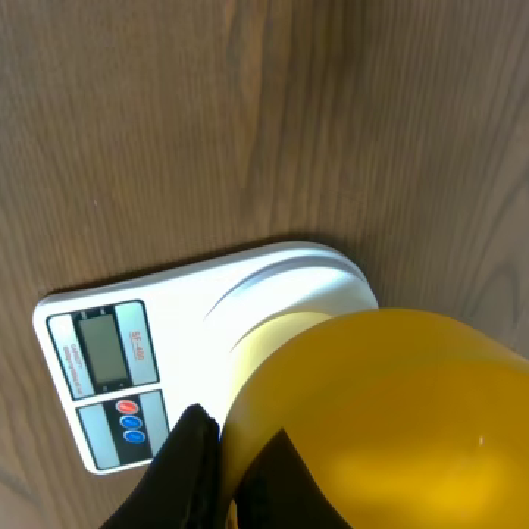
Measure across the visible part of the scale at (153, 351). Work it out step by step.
Physical size ~ 20.8 cm
Opposite edges: (59, 393), (368, 286)
Size in the image = sqrt((368 - 59)**2 + (393 - 286)**2) = 327 px
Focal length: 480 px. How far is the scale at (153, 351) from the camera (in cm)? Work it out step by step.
Depth = focal length * physical size / size in the image = 480 * 20.8 / 327 = 30.5 cm
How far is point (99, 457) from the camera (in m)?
0.33
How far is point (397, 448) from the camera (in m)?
0.10
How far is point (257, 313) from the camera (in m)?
0.29
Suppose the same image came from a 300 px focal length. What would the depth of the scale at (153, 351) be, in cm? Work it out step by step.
Depth = focal length * physical size / size in the image = 300 * 20.8 / 327 = 19.1 cm
